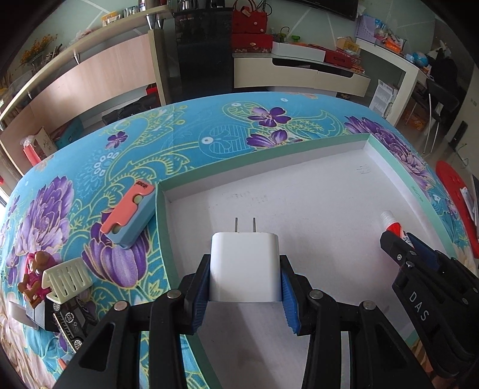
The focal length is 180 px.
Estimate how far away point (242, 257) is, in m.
0.099
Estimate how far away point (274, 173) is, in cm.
19.5
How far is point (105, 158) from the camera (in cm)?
20.8
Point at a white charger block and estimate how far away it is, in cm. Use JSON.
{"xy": [245, 272], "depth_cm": 9.5}
